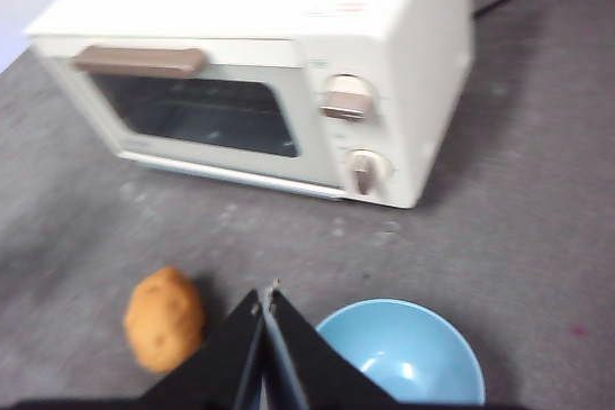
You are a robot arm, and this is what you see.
Compared to the blue bowl at column 401, row 344, does the beige bar handle lie to the left or the right in this wrist-camera image?
[a] right [b] left
b
Toward the potato in the image: is the beige bar handle moved up or down?
[a] up [b] down
b
To get the blue bowl at column 401, row 344 onto the beige bar handle, is the required image direction down or up?
[a] down [b] up
b
Toward the potato: must the blue bowl at column 401, row 344 shift left or right in the frame?
[a] left [b] right
a
